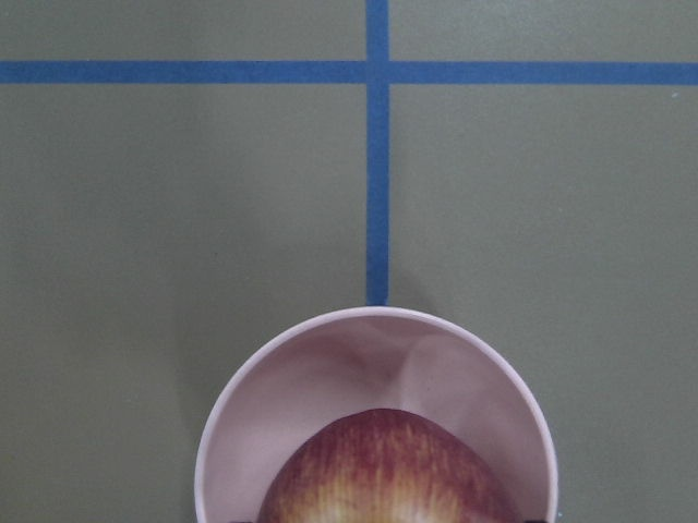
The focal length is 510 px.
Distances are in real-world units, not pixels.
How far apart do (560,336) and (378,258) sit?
0.285 ft

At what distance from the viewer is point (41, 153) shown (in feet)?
0.726

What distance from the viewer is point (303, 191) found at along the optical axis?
22.2 cm

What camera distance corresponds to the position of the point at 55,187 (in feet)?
0.727

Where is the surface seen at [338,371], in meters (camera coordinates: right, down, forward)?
(-0.004, 0.045, 0.210)

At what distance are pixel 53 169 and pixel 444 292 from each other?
0.180m

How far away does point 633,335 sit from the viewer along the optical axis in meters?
0.223

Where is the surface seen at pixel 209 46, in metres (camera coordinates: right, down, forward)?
(-0.061, -0.095, 0.220)

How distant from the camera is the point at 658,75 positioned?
0.221 metres

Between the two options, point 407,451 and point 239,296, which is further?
point 239,296

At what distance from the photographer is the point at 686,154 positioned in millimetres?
222

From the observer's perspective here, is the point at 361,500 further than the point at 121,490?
No

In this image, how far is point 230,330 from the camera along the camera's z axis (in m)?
0.223

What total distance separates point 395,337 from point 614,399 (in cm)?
11.1

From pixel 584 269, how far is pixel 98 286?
21.4 cm

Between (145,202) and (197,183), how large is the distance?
0.024m

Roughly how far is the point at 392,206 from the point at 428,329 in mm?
66

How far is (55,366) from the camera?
0.731ft

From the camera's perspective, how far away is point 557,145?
0.727 ft

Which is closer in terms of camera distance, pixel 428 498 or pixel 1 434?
pixel 428 498

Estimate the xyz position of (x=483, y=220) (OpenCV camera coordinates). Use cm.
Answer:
(5.9, -1.9, 22.2)
